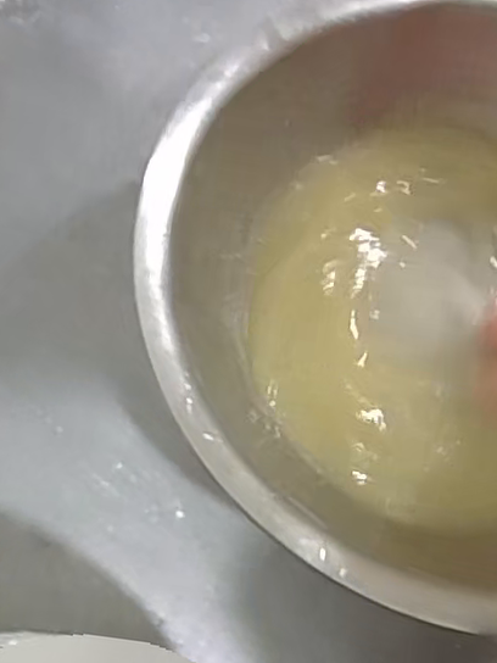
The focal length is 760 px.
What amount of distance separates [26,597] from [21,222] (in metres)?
0.28

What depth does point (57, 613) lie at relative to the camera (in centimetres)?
50.6

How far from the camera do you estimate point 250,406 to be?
0.52m

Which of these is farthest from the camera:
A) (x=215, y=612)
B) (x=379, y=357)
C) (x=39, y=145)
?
(x=39, y=145)

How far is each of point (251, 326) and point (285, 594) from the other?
0.18 meters

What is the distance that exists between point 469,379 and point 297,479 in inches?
6.06

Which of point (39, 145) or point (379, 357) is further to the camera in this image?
point (39, 145)

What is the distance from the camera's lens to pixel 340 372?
550 millimetres

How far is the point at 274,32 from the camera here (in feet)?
1.66

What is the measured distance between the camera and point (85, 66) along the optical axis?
65.8 centimetres

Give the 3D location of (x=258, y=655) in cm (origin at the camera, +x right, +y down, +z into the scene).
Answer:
(0.8, 20.6, 49.3)

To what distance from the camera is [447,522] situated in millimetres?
498

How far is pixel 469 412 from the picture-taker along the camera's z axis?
0.54 meters

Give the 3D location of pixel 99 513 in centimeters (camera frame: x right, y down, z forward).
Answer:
(-9.9, 12.2, 52.3)

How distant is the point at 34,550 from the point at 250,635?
0.15 metres

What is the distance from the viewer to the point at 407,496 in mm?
507

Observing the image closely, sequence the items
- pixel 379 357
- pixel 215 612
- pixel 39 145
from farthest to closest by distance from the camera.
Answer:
pixel 39 145 > pixel 379 357 > pixel 215 612

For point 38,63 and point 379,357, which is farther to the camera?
point 38,63

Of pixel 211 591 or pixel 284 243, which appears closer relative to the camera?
pixel 211 591

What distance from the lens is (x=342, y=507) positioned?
19.55 inches

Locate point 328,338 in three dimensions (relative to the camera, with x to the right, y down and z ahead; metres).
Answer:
(0.060, 0.005, 0.559)

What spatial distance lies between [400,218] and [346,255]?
0.05m

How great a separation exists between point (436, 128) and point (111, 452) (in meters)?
0.35
